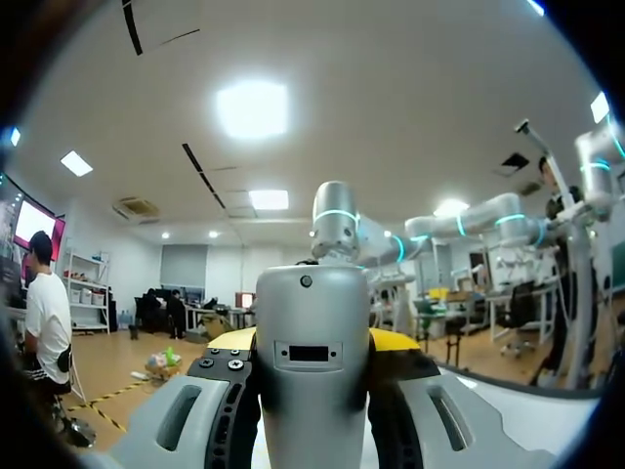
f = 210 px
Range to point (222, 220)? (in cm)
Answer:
378.7 centimetres
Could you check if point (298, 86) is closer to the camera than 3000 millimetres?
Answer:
yes
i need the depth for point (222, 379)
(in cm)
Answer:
5.6 centimetres
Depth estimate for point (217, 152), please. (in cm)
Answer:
205.3 centimetres
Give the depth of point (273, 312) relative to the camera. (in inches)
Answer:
3.0 inches
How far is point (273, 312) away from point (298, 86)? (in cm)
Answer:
186.0 centimetres
